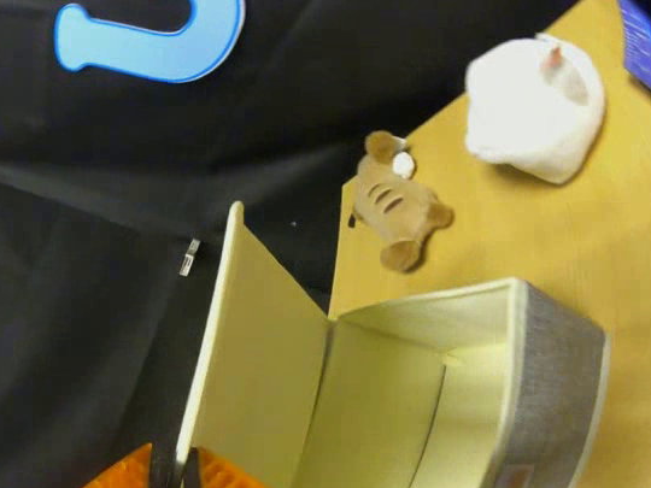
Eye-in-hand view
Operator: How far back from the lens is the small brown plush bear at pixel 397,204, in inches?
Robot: 21.0 in.
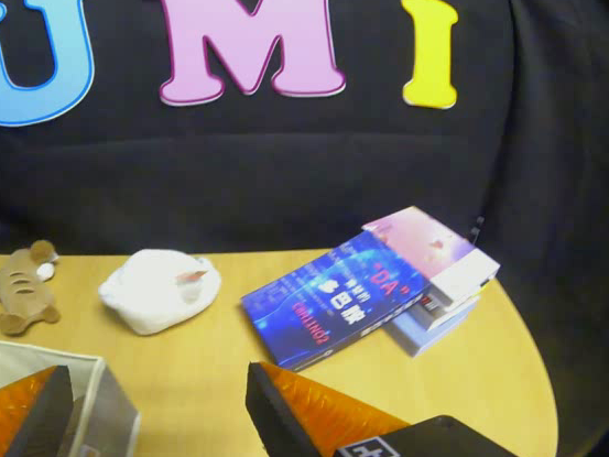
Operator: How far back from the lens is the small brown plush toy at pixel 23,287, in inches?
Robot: 19.1 in.
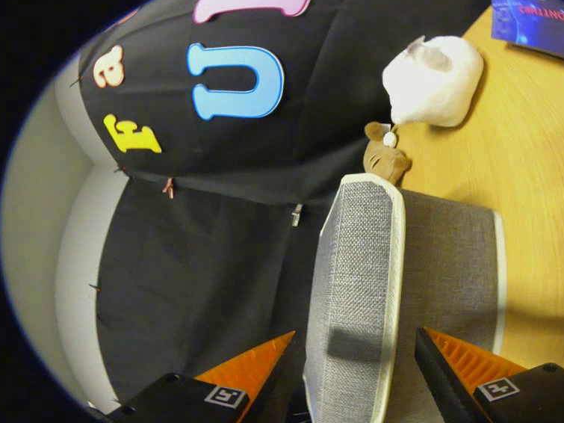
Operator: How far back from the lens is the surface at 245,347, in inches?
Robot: 34.8 in.
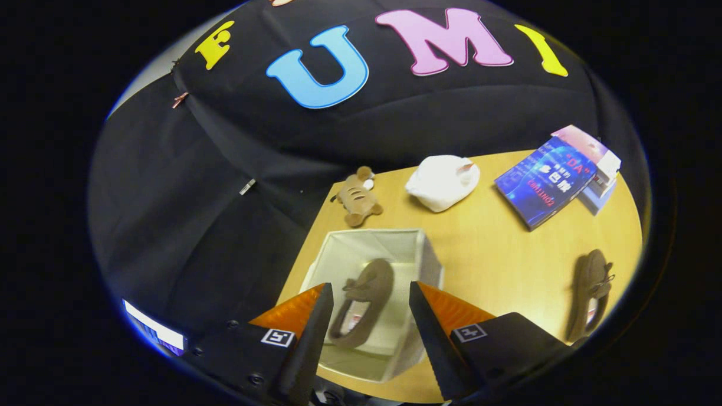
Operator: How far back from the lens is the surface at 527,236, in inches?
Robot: 11.4 in.
